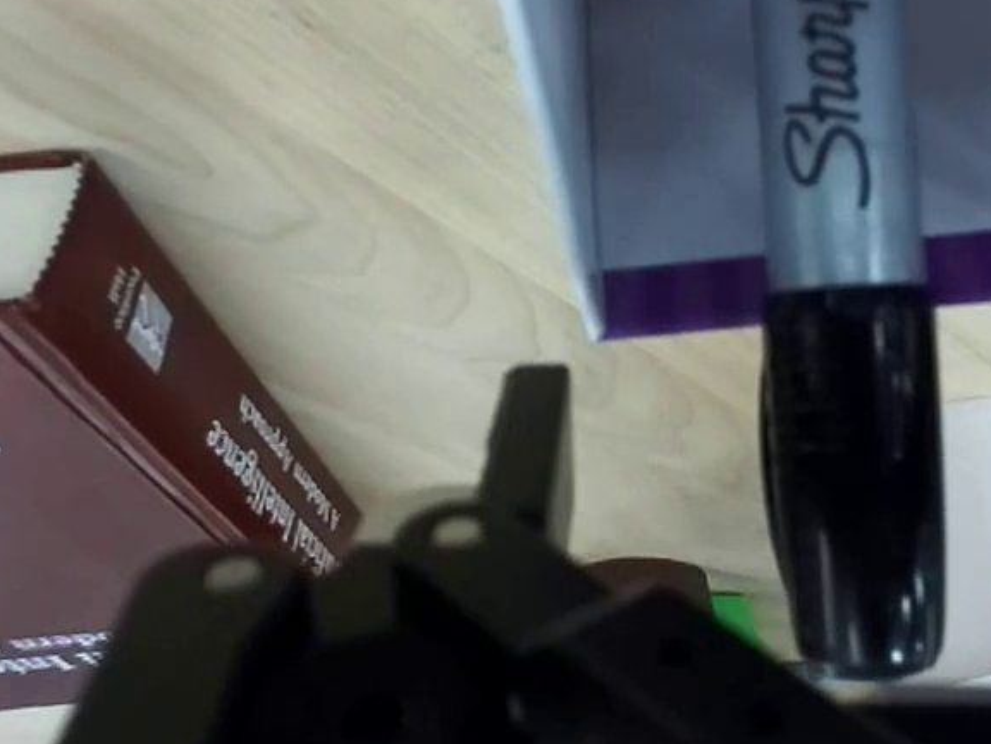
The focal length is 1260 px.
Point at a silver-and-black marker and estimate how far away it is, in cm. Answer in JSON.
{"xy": [850, 343], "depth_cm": 15.7}
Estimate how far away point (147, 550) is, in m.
0.336
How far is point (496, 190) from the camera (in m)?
0.283
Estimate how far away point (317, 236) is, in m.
0.291
